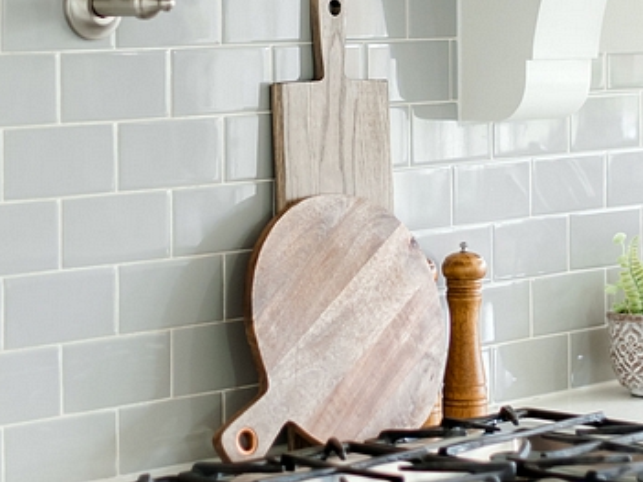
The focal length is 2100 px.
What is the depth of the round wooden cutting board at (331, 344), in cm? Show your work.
Edges: (325, 195), (325, 442)
Real span ≈ 29.0 cm
Span in the image = 442 - 195 = 247 px
Depth = focal length × real span / span in the image = 2100 × 29.0 / 247 = 246.6 cm
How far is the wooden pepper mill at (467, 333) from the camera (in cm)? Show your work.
Edges: (462, 245), (464, 419)
Real span ≈ 21.7 cm
Span in the image = √((464 - 462)² + (419 - 245)²) = 174 px
Depth = focal length × real span / span in the image = 2100 × 21.7 / 174 = 261.9 cm
